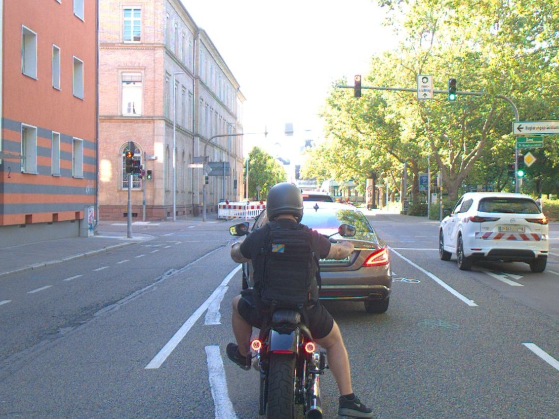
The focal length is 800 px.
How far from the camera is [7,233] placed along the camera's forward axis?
75.2 ft

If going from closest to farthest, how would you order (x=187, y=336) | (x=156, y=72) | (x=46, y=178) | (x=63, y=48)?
(x=187, y=336), (x=46, y=178), (x=63, y=48), (x=156, y=72)

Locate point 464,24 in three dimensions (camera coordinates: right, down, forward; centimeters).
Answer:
(555, -530, 2362)

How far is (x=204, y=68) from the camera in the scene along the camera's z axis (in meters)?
64.9

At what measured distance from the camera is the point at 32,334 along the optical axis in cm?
952

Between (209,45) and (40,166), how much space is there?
42.0m

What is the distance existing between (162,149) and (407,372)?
1679 inches

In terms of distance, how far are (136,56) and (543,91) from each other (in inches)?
1007

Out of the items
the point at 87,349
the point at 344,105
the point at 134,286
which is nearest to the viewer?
the point at 87,349

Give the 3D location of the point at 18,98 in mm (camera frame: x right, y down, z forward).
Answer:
(-7469, -3033, 23281)

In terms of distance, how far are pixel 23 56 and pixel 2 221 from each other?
17.2ft

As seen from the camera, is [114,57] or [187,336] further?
[114,57]

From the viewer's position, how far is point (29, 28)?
2410 centimetres

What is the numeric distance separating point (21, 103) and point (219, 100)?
51.2 metres

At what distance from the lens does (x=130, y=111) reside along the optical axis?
49.3m

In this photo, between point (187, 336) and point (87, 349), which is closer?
point (87, 349)

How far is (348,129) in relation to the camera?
248 feet

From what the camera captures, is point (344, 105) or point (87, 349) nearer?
point (87, 349)

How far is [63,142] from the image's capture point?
27510 mm

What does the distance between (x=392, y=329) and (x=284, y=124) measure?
141 feet

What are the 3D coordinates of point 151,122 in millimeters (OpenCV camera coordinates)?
(-7676, -5018, 48618)

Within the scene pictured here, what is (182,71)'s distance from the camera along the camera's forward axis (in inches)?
2192

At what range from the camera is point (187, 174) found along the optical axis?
57.6m
